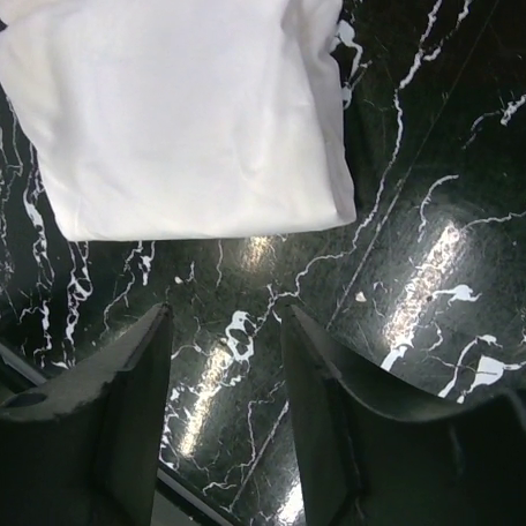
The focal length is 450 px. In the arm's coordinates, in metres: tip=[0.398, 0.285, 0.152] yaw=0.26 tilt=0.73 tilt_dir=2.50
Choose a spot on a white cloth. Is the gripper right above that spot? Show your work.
White cloth: pixel (175, 96)
Spot straight below the gripper: (344, 221)
Offset right in the picture ~ -0.086 m
Offset up in the picture ~ 0.071 m
Picture right, in the arm's axes = (cos(yaw), sin(yaw)) = (cos(0.26), sin(0.26)) = (0.966, 0.257)
Picture up, in the arm's axes = (-sin(yaw), cos(yaw)) = (-0.257, 0.966)
Move = offset right * picture right + offset up * picture up = -0.086 * (0.966, 0.257) + 0.071 * (-0.257, 0.966) = (-0.101, 0.046) m
New position = tip + move = (0.398, 0.285) + (-0.101, 0.046) = (0.297, 0.331) m
Length of the move = sqrt((-0.101)**2 + 0.046**2) = 0.111 m
Lined up (within 0.02 m)? 0.111 >= 0.02, so no
